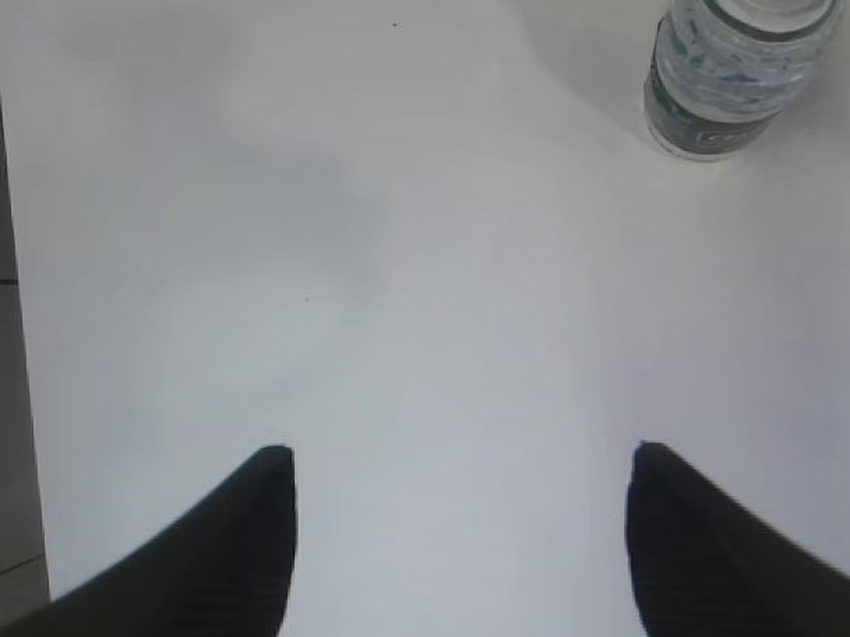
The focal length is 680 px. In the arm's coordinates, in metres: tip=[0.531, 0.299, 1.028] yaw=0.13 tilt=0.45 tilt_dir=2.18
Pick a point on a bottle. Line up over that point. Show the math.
Bottle: pixel (733, 59)
Where the gripper would land: (553, 386)
Gap right in the picture ≈ 0.066 m
Gap up in the picture ≈ 0.119 m
Picture right, in the arm's axes = (cos(yaw), sin(yaw)) = (cos(0.13), sin(0.13)) = (0.992, 0.130)
Picture up, in the arm's axes = (-sin(yaw), cos(yaw)) = (-0.130, 0.992)
Move = gap right × picture right + gap up × picture up = 0.066 × (0.992, 0.130) + 0.119 × (-0.130, 0.992) = (0.050, 0.127) m
Goal = tip + move = (0.531, 0.299) + (0.050, 0.127) = (0.581, 0.426) m
Distance to move = √(0.050² + 0.127²) = 0.136 m
Lined up to begin with (within 0.02 m)? 0.136 ≥ 0.02, so no
